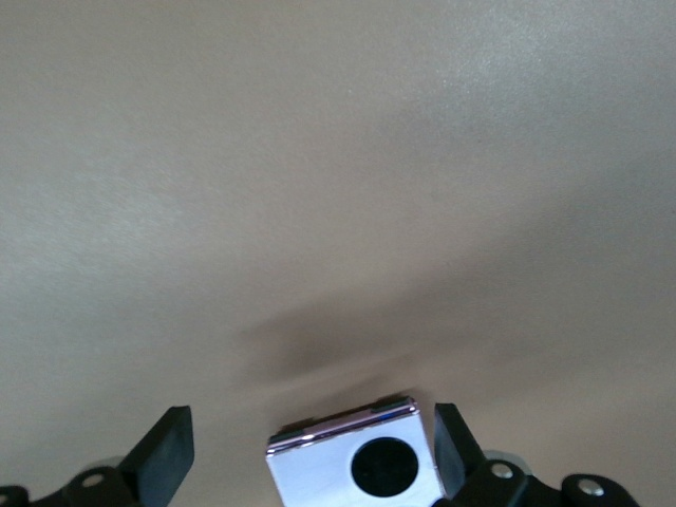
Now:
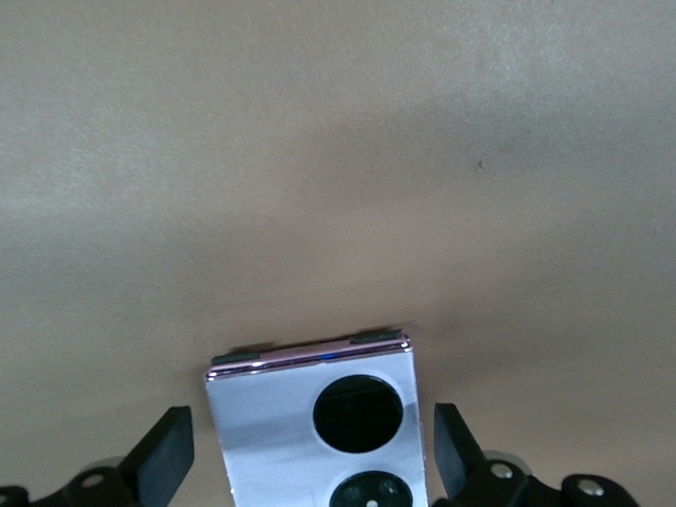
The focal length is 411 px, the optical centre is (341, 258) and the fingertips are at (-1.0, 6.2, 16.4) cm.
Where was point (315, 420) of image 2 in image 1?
[353, 475]
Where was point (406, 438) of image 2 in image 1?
[424, 481]
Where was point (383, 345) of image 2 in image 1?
[396, 411]
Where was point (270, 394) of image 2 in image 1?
[317, 460]
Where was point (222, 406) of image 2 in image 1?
[281, 473]
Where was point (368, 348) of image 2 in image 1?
[385, 415]
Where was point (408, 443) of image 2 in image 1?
[426, 485]
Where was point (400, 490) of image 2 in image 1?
out of view
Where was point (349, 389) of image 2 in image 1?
[375, 448]
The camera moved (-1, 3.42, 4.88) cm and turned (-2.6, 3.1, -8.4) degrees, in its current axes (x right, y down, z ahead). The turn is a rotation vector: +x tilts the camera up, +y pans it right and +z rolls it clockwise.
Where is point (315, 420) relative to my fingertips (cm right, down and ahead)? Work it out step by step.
Match in image 1: (353, 475)
Lens distortion: small
Corrected for the turn = (353, 475) rotated by (2.6, -3.1, 8.4) degrees = (301, 450)
Disparity in y = 450 - 420 = 30 px
Pixels from centre = 450 - 258 = 192 px
Depth = (focal length × move down - pixels from centre × move ahead) / disparity = (411 × 3.42 - 192 × 4.88) / 30 = (1405.62 - 936.96) / 30 = 468.66 / 30 = 15.6 cm
Right of the camera = (x - centre x) × depth / focal length = (315 - 341) × 15.6 / 411 = -1.0 cm
Down from the camera = (y - centre y) × depth / focal length = (420 - 258) × 15.6 / 411 = 6.1 cm
Offset = (right, down, depth) - fingertips = (-1.0, 6.1, 15.6) - (-1.0, 6.2, 16.4) = (0.0, -0.1, -0.8) cm
Between the fingers? yes
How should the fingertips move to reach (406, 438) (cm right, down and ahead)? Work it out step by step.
Match in image 1: (424, 481)
Lens distortion: small
Corrected for the turn = (424, 481) rotated by (2.6, -3.1, 8.4) degrees = (369, 464)
Disparity in x = 369 - 406 = -37 px
Pixels from centre = 369 - 341 = 28 px
Depth = (focal length × move right - pixels from centre × move ahead) / disparity = (411 × (-1) - 28 × 4.88) / (-37) = (-411 - 136.64) / (-37) = -547.64 / (-37) = 14.8 cm
Right of the camera = (x - centre x) × depth / focal length = (406 - 341) × 14.8 / 411 = 2.3 cm
Down from the camera = (y - centre y) × depth / focal length = (438 - 258) × 14.8 / 411 = 6.5 cm
Offset = (right, down, depth) - fingertips = (2.3, 6.5, 14.8) - (-1.0, 6.2, 16.4) = (3.3, 0.3, -1.6) cm
Between the fingers? maybe
